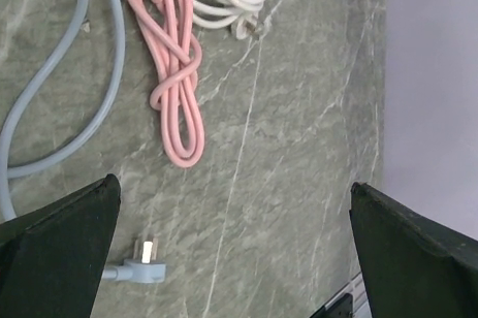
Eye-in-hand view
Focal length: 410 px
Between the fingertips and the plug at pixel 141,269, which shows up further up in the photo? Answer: In the photo, the fingertips appear further up.
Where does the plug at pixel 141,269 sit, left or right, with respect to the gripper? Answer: Pretty sure it's left.
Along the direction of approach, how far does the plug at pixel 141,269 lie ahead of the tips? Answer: The plug at pixel 141,269: 4.7 centimetres.
